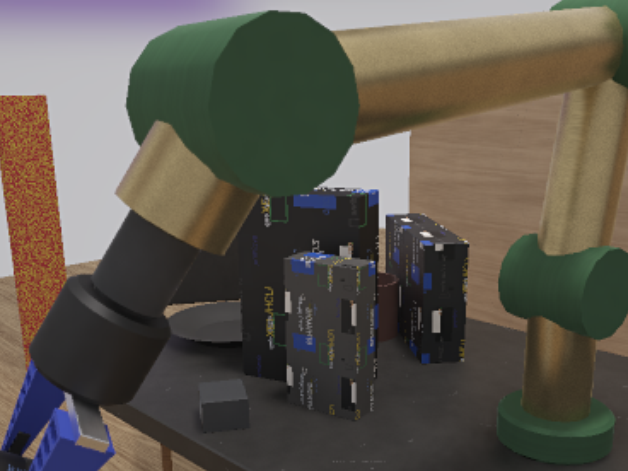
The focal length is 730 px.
From this vantage point, how far off is the box @ <330, 333>? Give it in centimeters. Roughly is fine. Just the number.
76

Depth to the block @ <224, 405>, please. Give it in centimeters. Roughly is fine. Just the number.
74

Please determine whether the point at <147, 108> is closer to the camera than the point at <471, 306>. True or false?
True

